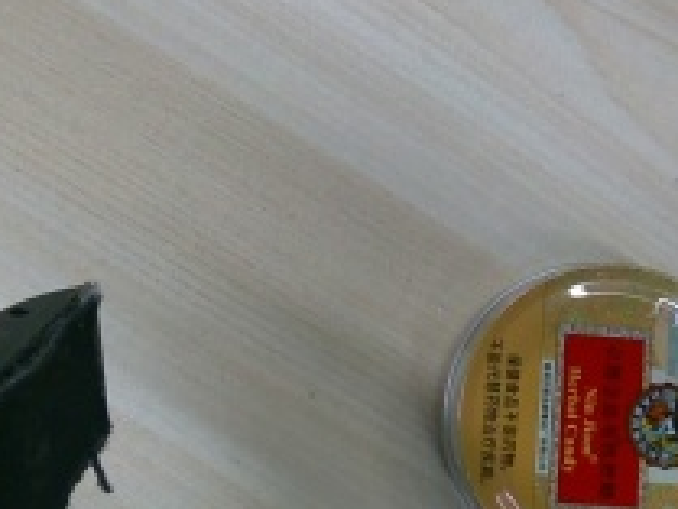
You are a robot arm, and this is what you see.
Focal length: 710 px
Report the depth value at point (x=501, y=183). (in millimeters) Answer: About 179 mm from the camera.
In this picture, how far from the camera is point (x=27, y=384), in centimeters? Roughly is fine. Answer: The depth is 7 cm.
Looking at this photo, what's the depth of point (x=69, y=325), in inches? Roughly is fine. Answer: It's 3 in away.
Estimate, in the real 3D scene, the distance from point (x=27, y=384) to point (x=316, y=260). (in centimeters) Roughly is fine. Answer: Around 10 cm.
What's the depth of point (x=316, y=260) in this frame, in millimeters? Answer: The camera is 174 mm from point (x=316, y=260).
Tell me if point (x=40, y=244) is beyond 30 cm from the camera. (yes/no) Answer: No
